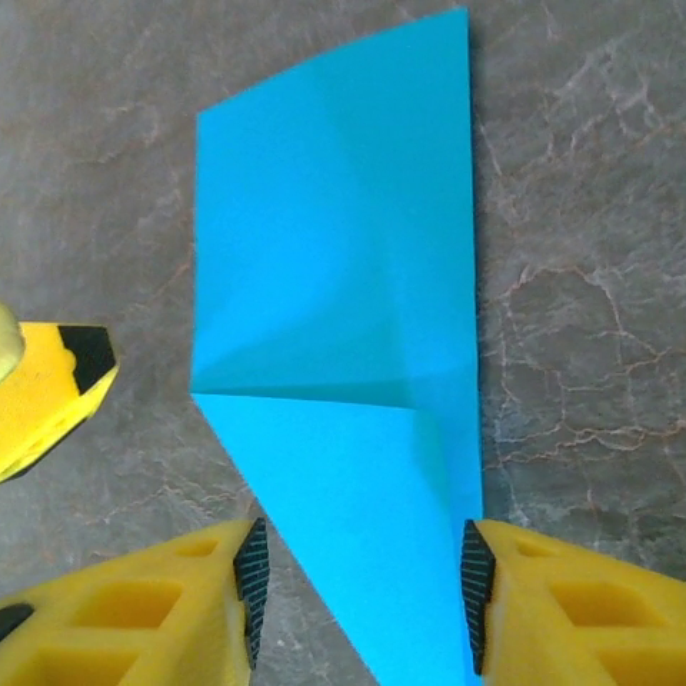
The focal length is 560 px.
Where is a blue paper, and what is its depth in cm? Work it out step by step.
Location: (335, 365)
Edge pixels: (325, 54), (342, 625)
Span in pixels = √((342 - 325)² + (625 - 54)²) = 571 px
Physical span ≈ 16.1 cm
Depth = focal length × physical span / span in pixels = 560 × 16.1 / 571 = 15.8 cm
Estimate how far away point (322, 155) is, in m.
0.161
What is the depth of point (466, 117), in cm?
13.6
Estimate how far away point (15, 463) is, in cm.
17.7
